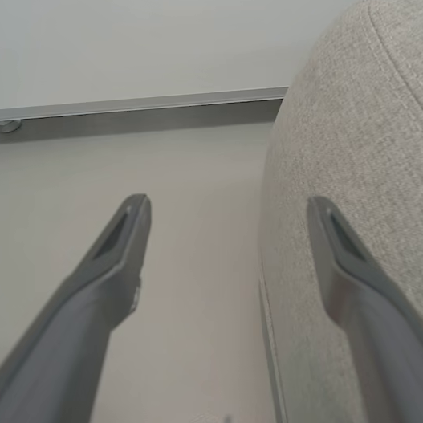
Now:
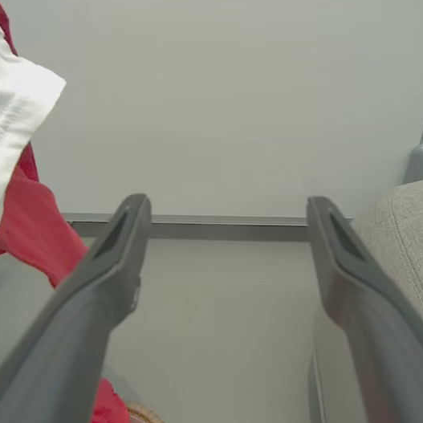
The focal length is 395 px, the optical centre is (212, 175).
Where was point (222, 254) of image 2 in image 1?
[147, 147]
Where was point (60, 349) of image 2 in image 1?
on the gripper
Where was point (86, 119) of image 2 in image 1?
out of view
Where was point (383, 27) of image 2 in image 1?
out of view
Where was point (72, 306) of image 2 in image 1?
on the gripper
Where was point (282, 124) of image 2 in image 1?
out of view
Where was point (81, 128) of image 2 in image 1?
out of view
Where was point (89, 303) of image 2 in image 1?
on the gripper
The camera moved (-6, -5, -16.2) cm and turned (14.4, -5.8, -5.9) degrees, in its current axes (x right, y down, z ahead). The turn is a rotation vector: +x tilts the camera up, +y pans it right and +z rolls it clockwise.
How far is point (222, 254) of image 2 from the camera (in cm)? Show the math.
In image 1: (147, 147)
Lens distortion: small
Corrected for the turn = (147, 147) rotated by (-14.4, 5.8, 5.9) degrees = (185, 242)
Parallax in x = 185 − 222 = -37 px
Pixels from centre = 185 − 212 = -27 px
Depth = (focal length × move right − pixels from centre × move ahead) ÷ parallax = (395 × (-6) − (-27) × (-16.2)) ÷ (-37) = (-2370 − 437.4) ÷ (-37) = -2807.4 ÷ (-37) = 75.9 cm
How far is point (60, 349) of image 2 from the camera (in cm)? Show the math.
In image 1: it moves with the camera, so can't triangulate
Depth ≈ 6.5 cm
